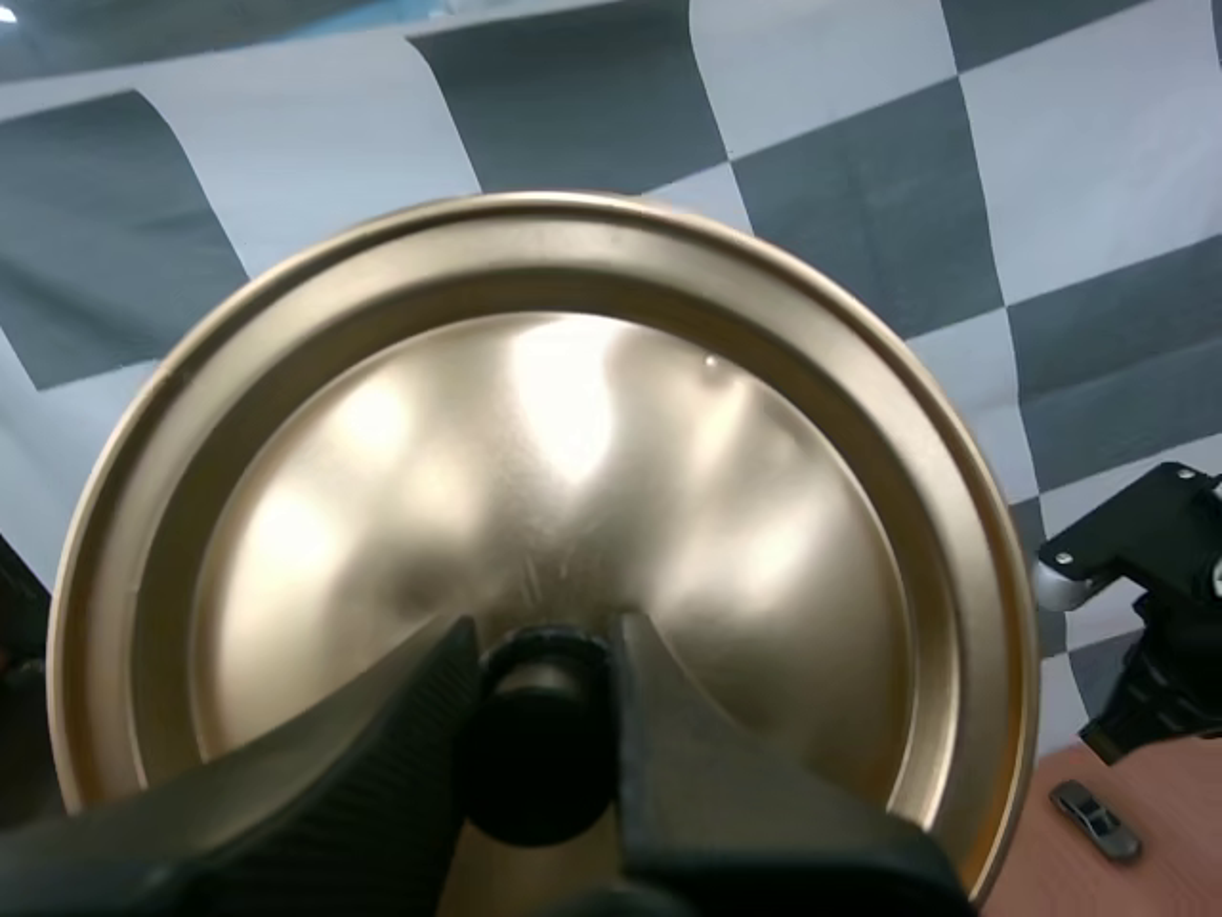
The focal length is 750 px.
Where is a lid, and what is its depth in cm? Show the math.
Position in the image: (506, 409)
Edge pixels: (93, 478), (1022, 567)
Size in pixels = √((1022 − 93)² + (567 − 478)²) = 933 px
Physical size ≈ 17.9 cm
Depth = focal length × physical size ÷ size in pixels = 750 × 17.9 ÷ 933 = 14.4 cm
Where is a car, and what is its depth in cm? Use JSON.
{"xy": [1114, 839], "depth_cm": 54.1}
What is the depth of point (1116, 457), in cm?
57.4
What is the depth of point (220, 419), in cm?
14.4
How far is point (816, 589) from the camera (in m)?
0.152
